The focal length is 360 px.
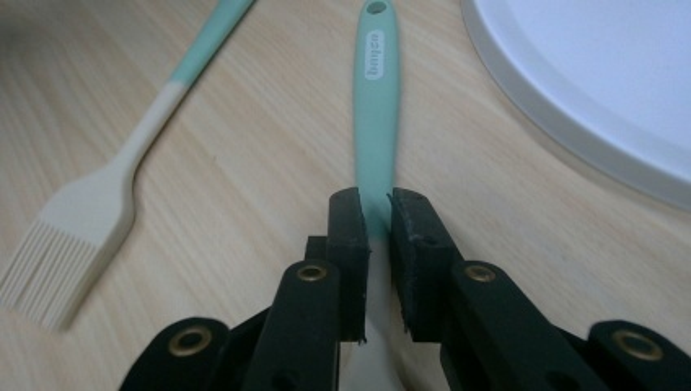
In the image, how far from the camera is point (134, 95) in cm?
15.2

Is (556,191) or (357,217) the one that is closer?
(357,217)

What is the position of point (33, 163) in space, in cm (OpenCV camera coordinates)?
(-12.8, -1.3, 14.4)

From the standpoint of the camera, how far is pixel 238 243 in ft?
0.396

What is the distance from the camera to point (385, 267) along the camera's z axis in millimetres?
92

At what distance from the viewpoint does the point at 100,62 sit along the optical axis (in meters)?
0.162

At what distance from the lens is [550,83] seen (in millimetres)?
117

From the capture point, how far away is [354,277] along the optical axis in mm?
73

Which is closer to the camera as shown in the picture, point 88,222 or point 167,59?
point 88,222

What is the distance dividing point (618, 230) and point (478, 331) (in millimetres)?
82

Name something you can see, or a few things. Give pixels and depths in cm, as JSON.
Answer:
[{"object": "mint-handled utensil", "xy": [377, 105], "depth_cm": 12.8}]

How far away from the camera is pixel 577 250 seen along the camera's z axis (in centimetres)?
10.7

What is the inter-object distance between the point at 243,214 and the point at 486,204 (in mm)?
82

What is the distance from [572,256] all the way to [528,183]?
0.086 feet

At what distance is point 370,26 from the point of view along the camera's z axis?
0.141 meters

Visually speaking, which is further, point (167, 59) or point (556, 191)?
point (167, 59)

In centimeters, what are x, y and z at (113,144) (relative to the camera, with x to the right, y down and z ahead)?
(-9.4, -2.1, 14.3)

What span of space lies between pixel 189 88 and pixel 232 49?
0.083ft
